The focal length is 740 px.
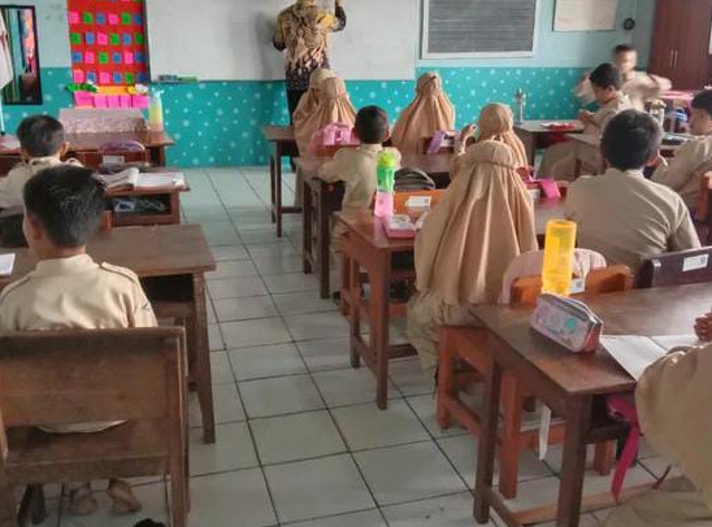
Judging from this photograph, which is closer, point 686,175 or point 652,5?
point 686,175

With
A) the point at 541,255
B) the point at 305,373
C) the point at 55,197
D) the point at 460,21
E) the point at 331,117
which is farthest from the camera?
the point at 460,21

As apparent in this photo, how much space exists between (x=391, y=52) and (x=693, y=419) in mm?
6370

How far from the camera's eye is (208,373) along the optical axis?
260cm

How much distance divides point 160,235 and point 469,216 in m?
1.08

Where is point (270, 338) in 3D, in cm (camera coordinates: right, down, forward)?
(-40, 35, 353)

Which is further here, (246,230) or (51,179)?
(246,230)

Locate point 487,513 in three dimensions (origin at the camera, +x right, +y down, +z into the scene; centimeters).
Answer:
(40, 76, 226)

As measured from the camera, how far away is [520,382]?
6.95ft

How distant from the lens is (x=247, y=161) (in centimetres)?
730

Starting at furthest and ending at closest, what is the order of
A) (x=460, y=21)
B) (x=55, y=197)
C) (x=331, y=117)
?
(x=460, y=21) > (x=331, y=117) > (x=55, y=197)

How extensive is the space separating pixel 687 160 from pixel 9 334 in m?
3.37

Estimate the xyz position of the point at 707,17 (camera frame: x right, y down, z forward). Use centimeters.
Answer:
(347, -243, 715)

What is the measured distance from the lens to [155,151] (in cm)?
459

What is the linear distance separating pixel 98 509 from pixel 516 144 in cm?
288

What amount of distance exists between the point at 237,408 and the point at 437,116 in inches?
111

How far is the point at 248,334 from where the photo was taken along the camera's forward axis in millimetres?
3571

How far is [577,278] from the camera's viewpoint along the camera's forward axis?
6.96 ft

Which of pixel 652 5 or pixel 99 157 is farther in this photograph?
pixel 652 5

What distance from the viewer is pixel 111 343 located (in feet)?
5.39

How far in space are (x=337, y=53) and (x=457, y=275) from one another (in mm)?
5130

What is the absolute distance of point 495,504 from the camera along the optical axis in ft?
7.11

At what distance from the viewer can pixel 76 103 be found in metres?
6.59
